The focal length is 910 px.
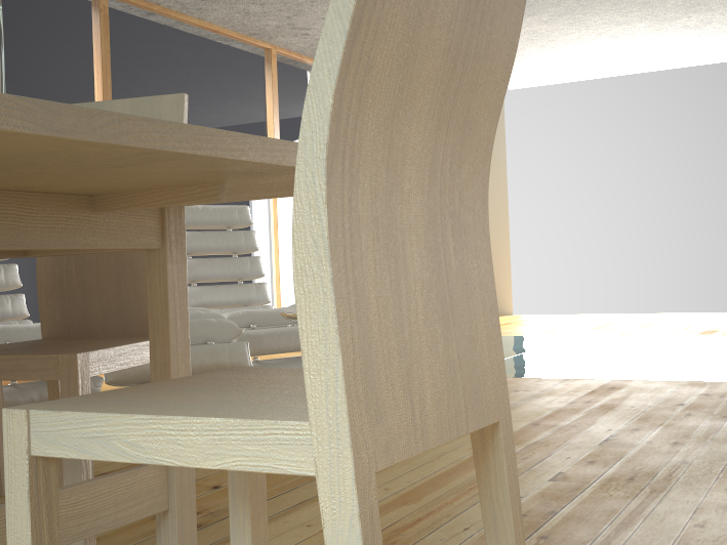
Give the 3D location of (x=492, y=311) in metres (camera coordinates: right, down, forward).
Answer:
(0.16, 0.05, 1.10)

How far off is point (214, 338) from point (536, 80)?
255 inches

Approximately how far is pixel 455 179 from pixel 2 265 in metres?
3.99

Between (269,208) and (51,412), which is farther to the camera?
(269,208)

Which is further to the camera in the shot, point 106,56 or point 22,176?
point 106,56

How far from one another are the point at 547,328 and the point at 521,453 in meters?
5.09

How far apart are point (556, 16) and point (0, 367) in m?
5.93

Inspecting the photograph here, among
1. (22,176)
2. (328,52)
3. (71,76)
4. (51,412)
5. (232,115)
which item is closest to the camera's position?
(328,52)

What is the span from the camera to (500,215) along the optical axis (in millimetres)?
9836

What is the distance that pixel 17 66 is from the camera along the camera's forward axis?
17.5ft

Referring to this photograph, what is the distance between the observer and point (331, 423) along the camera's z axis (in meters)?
0.82

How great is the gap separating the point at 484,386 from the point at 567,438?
1963 mm

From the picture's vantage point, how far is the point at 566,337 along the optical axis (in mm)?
6690

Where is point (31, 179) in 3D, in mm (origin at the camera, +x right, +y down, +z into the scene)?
(-467, -131, 1307)

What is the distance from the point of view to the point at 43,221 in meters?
1.50

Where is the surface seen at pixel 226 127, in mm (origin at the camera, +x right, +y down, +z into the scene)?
(-1045, -1108, 6984)

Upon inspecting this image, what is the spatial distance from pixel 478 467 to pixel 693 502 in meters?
1.21

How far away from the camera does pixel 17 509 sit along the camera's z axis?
101cm

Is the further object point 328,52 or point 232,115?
point 232,115

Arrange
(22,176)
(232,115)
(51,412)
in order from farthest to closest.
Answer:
(232,115)
(22,176)
(51,412)

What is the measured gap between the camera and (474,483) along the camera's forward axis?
2388 millimetres

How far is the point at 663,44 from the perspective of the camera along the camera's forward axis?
7869mm

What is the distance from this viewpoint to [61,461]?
2.26 m
